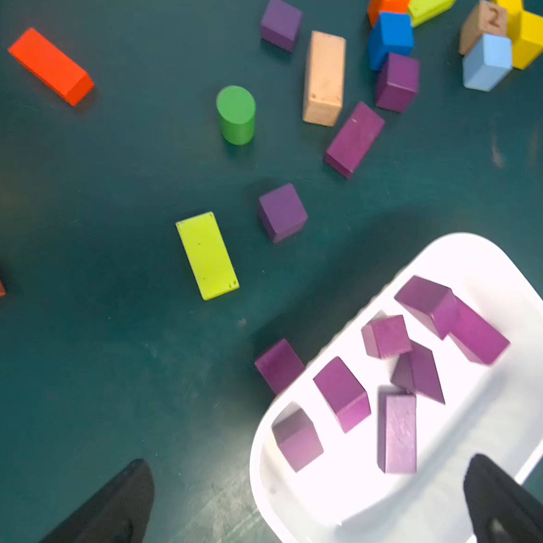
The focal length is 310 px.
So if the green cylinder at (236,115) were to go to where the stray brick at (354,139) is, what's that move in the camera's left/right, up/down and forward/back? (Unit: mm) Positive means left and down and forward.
(-97, 2, 35)
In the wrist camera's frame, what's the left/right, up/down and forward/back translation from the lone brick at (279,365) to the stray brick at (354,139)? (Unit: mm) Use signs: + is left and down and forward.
(-62, -177, 42)
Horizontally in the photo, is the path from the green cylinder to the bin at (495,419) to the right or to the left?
right
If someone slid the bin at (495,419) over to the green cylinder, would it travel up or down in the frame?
up
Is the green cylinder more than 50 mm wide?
No.
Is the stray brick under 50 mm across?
Yes.
